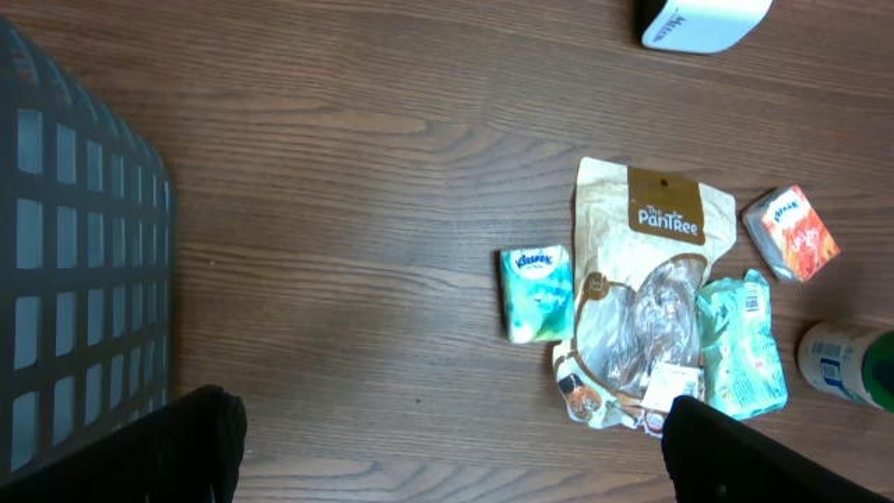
the small tissue pack_width (cm): 5.5
Euclidean distance the small tissue pack seen at (538,291) to the scanner seen at (700,21) (cm): 26.2
